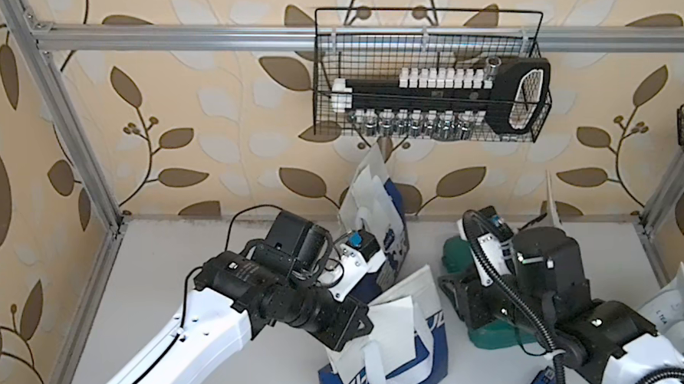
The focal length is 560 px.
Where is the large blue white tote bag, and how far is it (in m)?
(372, 198), 1.008 m
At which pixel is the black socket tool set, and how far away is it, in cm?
(504, 94), 85.3 cm
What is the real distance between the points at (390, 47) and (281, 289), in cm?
55.2
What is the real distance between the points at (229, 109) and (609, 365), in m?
0.807
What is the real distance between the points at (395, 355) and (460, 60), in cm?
52.1
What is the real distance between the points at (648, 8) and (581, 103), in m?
0.184
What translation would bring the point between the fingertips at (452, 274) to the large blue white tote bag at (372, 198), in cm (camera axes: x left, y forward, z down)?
10.6, 20.3, -13.6
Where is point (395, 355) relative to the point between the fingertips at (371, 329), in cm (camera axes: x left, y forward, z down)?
-3.3, 0.8, 3.6
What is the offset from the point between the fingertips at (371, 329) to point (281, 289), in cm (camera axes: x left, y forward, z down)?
9.9, -21.2, -6.1
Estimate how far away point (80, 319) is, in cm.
112.9
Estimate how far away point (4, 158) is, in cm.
89.2
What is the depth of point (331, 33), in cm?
90.9
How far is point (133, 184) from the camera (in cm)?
120.6
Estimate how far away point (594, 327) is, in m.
0.566
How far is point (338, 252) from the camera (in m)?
0.692
